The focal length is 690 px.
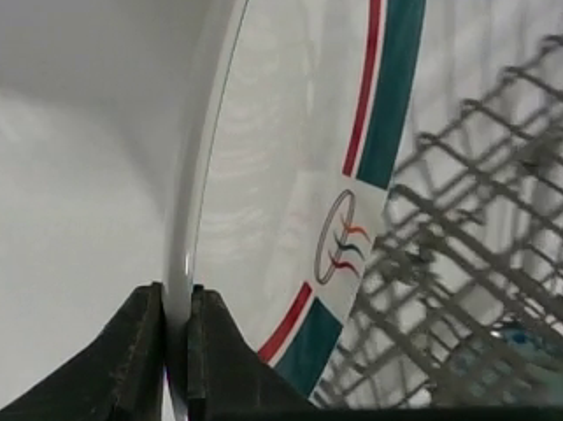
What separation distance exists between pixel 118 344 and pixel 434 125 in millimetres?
344

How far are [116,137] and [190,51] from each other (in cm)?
4.4

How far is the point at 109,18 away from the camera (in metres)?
0.24

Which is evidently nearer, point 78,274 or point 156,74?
point 156,74

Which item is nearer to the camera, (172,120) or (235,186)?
(235,186)

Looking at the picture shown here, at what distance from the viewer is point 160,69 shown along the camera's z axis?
26.3 centimetres

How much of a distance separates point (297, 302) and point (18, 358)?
0.499ft

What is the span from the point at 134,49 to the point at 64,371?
181mm

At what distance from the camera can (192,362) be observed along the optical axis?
9.6cm

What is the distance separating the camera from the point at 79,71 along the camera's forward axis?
0.790 ft

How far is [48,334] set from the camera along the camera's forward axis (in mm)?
314

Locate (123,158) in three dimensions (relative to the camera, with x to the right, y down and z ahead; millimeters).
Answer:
(-65, -21, 276)

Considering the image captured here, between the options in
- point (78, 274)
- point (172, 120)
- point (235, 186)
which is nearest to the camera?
point (235, 186)

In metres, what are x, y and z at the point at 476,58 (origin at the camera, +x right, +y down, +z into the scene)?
(0.109, -0.086, 0.402)

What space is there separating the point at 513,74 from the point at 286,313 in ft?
0.91

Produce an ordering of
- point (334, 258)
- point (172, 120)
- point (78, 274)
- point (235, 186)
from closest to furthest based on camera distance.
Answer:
point (235, 186) < point (334, 258) < point (172, 120) < point (78, 274)

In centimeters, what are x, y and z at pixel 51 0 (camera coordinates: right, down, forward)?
(-7.5, -6.9, 21.8)

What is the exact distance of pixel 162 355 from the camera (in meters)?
0.12

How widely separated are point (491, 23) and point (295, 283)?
0.23 metres

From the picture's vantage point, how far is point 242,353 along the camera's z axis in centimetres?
9.9

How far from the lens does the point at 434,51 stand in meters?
0.37

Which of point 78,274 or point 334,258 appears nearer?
point 334,258

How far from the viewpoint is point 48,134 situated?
9.69 inches
